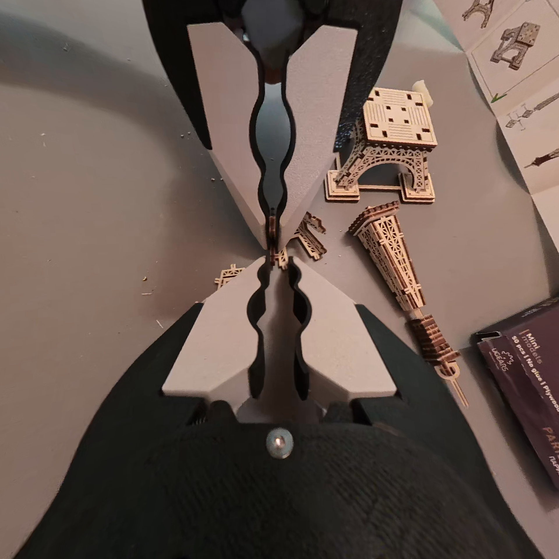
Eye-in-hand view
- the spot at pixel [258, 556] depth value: 37 millimeters
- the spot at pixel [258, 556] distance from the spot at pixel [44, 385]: 157 millimeters
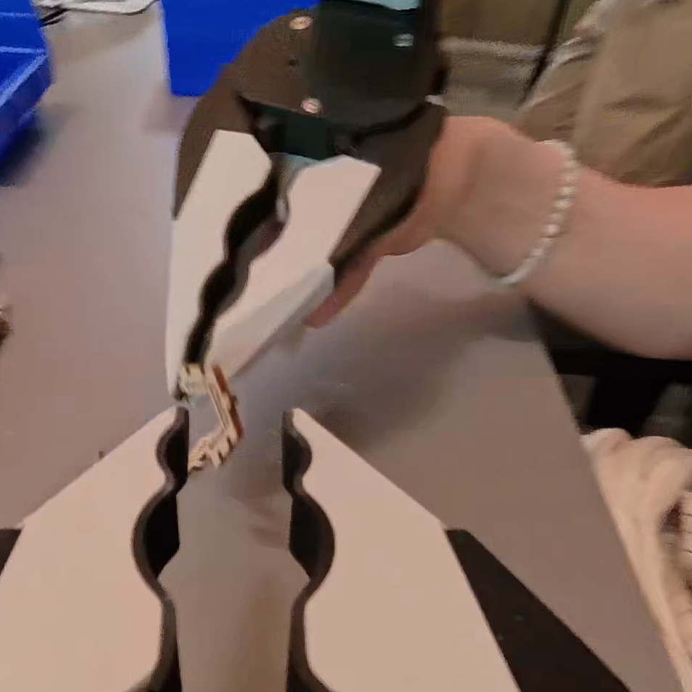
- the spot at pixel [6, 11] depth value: 562 millimeters
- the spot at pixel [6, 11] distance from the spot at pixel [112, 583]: 650 millimeters
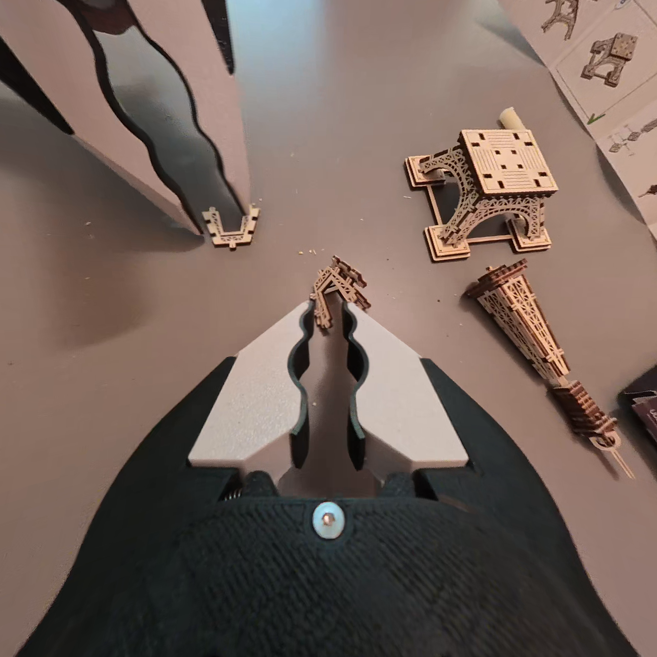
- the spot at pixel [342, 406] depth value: 150 millimeters
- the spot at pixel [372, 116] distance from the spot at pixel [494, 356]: 199 millimeters
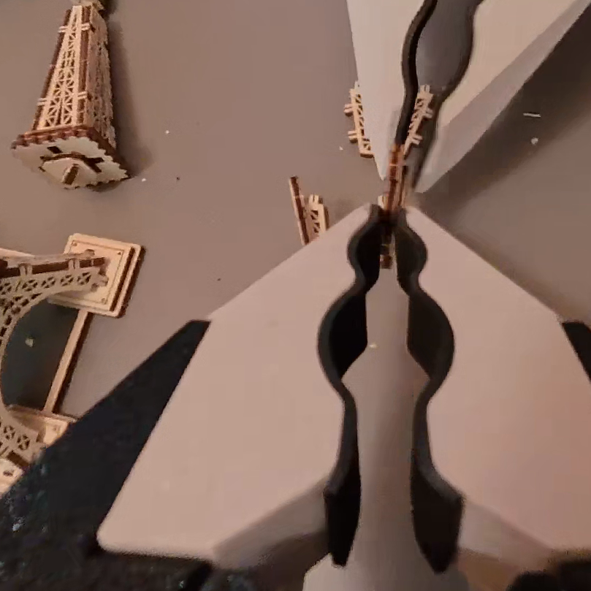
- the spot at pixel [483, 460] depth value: 72 millimeters
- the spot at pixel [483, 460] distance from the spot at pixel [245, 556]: 30 millimeters
